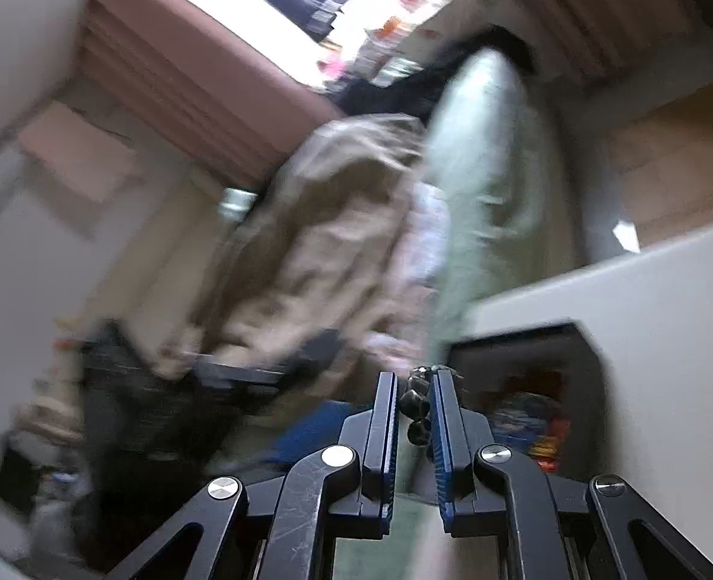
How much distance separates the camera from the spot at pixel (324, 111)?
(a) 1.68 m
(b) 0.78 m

(a) 1.68 m

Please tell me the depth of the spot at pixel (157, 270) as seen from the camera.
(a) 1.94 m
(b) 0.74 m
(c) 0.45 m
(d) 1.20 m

(a) 1.94 m

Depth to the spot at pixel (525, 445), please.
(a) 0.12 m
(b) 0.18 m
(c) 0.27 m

(b) 0.18 m

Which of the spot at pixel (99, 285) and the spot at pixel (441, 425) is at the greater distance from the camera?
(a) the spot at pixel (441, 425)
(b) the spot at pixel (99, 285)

(b) the spot at pixel (99, 285)

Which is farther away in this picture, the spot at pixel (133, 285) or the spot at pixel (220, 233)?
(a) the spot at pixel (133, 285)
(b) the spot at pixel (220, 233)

(b) the spot at pixel (220, 233)

